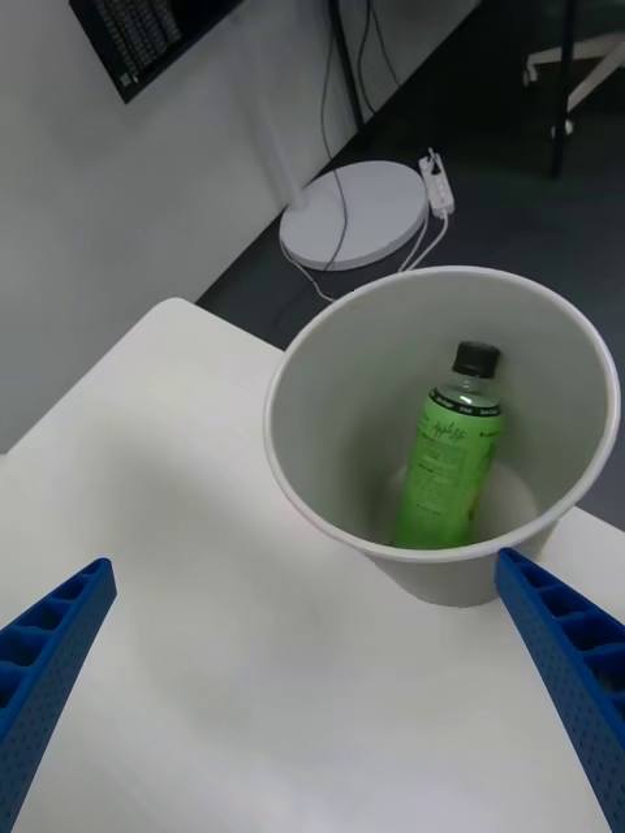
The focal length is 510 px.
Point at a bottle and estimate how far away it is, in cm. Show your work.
Location: (456, 437)
Edge pixels: (416, 438), (491, 459)
Span in the image = sqrt((491 - 416)^2 + (459 - 438)^2) = 78 px
True span ≈ 5.7 cm
Distance from the camera = focal length * true span / span in the image = 510 * 5.7 / 78 = 37.3 cm
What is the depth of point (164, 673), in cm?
50.0
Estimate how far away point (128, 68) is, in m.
1.09
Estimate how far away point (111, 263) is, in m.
1.60
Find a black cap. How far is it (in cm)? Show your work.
Location: (478, 359)
Edge pixels: (457, 354), (495, 364)
Span in the image = sqrt((495 - 457)^2 + (364 - 354)^2) = 39 px
True span ≈ 2.8 cm
Distance from the camera = focal length * true span / span in the image = 510 * 2.8 / 39 = 36.6 cm
